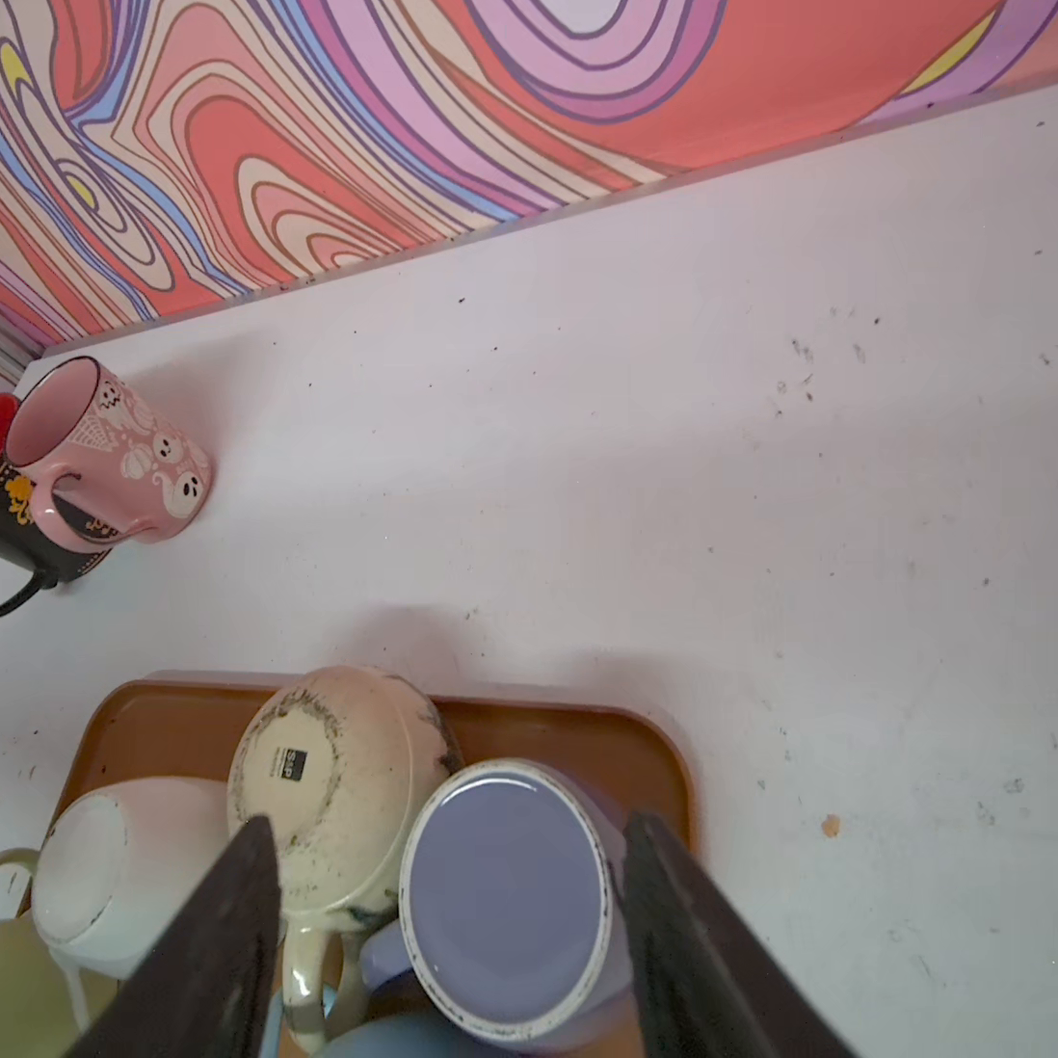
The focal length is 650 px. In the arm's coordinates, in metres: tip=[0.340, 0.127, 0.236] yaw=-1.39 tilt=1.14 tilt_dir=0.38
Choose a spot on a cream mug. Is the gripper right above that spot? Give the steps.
Cream mug: at (352, 769)
Where the gripper would land: (663, 941)
Error right in the picture: about -0.101 m
Error up in the picture: about 0.051 m
Picture right, in the arm's axes = (cos(yaw), sin(yaw)) = (cos(-1.39), sin(-1.39)) = (0.180, -0.984)
Picture up, in the arm's axes = (-sin(yaw), cos(yaw)) = (0.984, 0.180)
Move = error right * picture right + error up * picture up = -0.101 * (0.180, -0.984) + 0.051 * (0.984, 0.180) = (0.032, 0.109) m
New position = tip + move = (0.340, 0.127) + (0.032, 0.109) = (0.372, 0.236) m
Distance to move = sqrt(0.032^2 + 0.109^2) = 0.114 m
Lined up (within 0.02 m)? 0.114 >= 0.02, so no
